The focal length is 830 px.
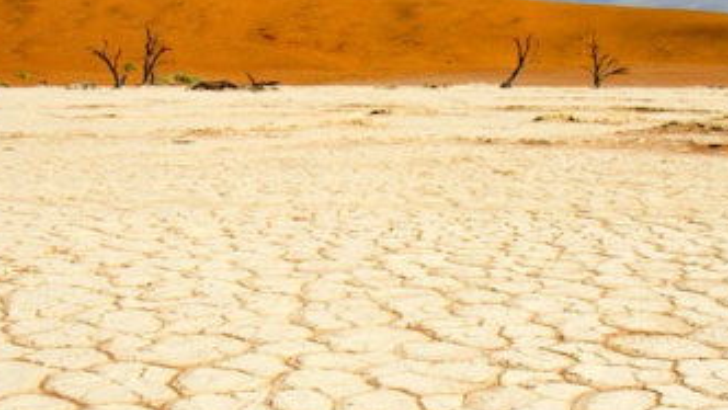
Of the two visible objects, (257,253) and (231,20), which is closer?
(257,253)

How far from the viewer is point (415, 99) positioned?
18785 millimetres

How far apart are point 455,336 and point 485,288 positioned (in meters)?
0.70

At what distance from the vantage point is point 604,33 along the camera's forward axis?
1879 inches

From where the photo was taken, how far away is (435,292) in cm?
364

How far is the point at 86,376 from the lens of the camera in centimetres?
279

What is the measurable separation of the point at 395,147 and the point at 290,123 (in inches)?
142

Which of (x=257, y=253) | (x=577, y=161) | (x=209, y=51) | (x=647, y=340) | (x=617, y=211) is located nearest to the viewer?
(x=647, y=340)

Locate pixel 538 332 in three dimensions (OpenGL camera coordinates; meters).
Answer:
(0.65, -0.47, -3.07)

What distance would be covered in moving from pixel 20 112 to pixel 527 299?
13.1 metres

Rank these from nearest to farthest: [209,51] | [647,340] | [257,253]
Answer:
1. [647,340]
2. [257,253]
3. [209,51]

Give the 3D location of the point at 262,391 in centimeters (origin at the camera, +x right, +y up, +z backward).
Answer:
(-30, -55, -260)

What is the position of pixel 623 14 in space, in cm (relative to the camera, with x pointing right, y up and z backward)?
(1728, 1266, -5274)

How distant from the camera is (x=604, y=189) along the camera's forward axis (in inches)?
257

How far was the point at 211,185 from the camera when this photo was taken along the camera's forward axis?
7093mm

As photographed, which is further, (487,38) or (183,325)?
(487,38)

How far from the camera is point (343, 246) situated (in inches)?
182

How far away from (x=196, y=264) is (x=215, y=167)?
13.4 ft

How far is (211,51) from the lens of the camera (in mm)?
40156

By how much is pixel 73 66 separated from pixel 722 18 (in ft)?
128

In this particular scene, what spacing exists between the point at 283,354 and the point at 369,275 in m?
1.11

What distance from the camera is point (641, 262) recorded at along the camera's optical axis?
409cm

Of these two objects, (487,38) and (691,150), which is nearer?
(691,150)
